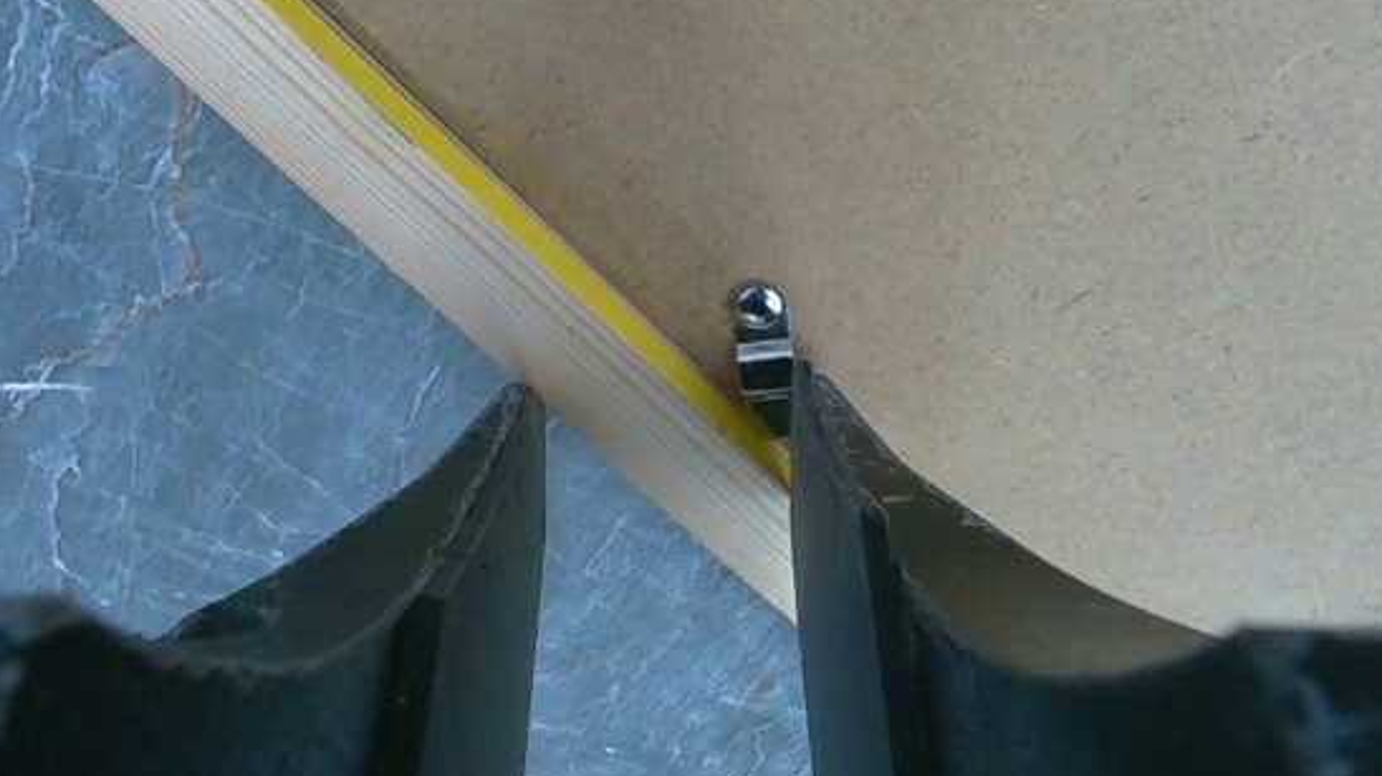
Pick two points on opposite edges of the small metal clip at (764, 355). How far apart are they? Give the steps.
True size ~ 2.2 cm
Edges: (757, 281), (773, 432)
Apparent size = sqrt((773 - 757)**2 + (432 - 281)**2) = 152 px
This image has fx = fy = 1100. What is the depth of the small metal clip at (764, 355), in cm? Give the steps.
Distance = focal length * true size / apparent size = 1100 * 2.2 / 152 = 15.9 cm
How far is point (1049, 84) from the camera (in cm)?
13.6
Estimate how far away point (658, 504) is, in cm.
17.5
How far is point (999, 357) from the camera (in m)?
0.152
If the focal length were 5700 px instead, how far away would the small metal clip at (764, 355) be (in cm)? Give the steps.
Distance = focal length * true size / apparent size = 5700 * 2.2 / 152 = 82.5 cm
